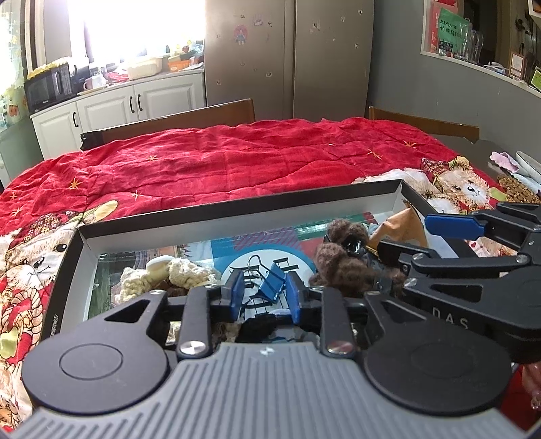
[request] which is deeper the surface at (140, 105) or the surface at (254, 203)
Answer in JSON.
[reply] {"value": "surface at (140, 105)"}
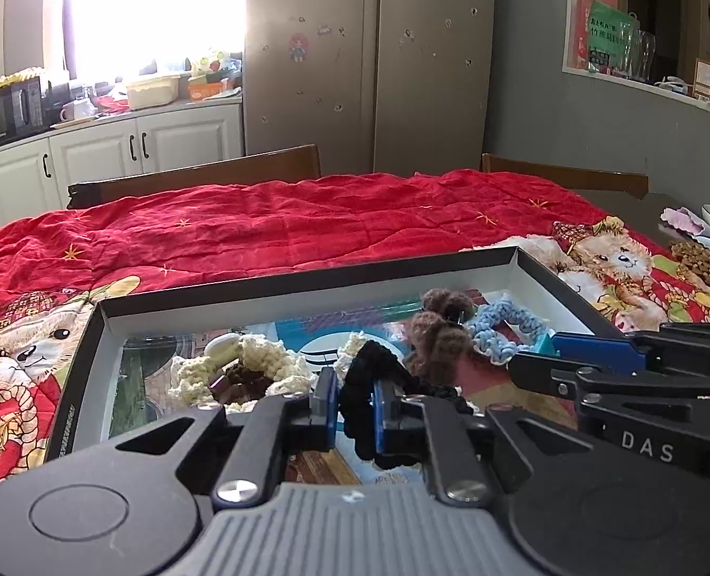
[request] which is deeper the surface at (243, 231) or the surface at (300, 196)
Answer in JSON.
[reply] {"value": "surface at (300, 196)"}
